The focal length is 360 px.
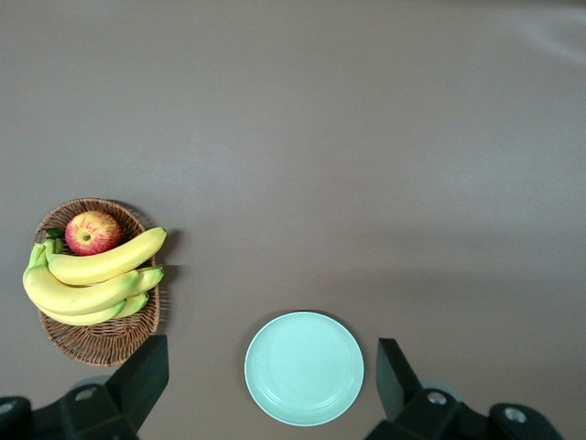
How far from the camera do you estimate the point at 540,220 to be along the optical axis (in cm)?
58.6

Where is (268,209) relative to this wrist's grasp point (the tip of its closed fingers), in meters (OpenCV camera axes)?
(-0.035, -0.086, 0.430)

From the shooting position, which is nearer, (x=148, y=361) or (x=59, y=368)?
(x=148, y=361)

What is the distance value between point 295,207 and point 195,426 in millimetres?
428

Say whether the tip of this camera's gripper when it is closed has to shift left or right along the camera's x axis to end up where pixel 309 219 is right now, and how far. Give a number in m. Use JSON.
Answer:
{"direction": "right", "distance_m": 0.032}

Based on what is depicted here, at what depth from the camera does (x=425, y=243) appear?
0.593 metres

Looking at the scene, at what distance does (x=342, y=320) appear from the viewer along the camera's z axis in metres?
0.606

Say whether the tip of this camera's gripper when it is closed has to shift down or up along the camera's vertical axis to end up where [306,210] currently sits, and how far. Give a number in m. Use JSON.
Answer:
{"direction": "up", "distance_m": 0.085}

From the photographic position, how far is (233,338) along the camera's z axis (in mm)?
613

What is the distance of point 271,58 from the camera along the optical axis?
575 mm

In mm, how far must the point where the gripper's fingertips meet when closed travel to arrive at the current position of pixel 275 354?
475

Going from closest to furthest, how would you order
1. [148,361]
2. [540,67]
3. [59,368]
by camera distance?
[148,361]
[540,67]
[59,368]

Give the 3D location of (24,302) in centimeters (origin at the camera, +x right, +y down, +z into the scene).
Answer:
(-47.6, 13.7, 61.6)

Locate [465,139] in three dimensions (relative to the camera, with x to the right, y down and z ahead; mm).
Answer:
(278, -138, 579)

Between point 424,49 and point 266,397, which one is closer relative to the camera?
point 424,49

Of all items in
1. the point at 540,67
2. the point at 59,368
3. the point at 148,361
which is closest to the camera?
the point at 148,361

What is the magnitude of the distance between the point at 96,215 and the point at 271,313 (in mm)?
320

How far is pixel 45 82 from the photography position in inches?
23.04

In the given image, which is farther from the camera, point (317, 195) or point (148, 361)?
point (317, 195)

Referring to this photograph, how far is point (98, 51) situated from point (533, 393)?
0.935 meters

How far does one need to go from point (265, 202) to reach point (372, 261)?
0.206 m

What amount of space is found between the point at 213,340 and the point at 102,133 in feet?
1.308

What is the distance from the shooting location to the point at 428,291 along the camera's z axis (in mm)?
599

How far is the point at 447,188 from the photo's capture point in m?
0.585

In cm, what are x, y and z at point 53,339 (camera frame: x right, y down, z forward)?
(-40.5, 19.3, 58.8)

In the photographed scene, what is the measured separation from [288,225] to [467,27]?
43.0cm

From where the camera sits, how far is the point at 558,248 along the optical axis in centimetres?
58.9
